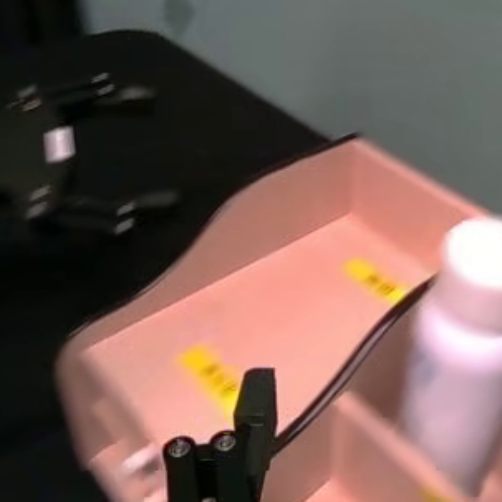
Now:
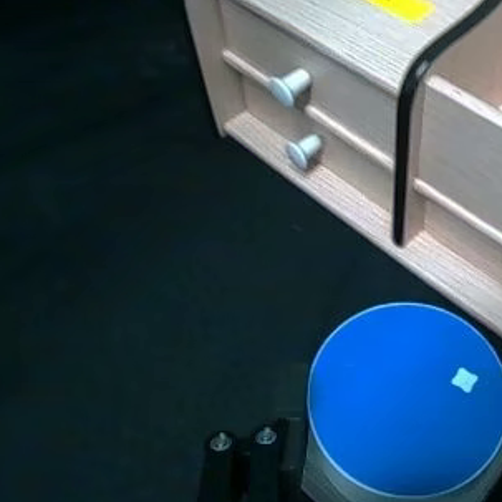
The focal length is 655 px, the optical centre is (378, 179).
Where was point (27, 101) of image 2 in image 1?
out of view
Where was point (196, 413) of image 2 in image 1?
out of view
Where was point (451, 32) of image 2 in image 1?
hidden
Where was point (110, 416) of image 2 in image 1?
out of view
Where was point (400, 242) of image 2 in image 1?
out of view
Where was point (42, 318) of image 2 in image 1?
out of view
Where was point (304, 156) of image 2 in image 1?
out of view
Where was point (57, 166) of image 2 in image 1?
out of view
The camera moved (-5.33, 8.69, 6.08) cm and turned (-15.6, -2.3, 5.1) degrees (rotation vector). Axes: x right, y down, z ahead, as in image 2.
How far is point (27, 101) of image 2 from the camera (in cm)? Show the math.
Match in image 1: out of view, so can't triangulate
Depth by eye: about 32.9 cm
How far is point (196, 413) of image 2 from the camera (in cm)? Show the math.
Match in image 1: out of view, so can't triangulate
Depth by eye: about 22.3 cm
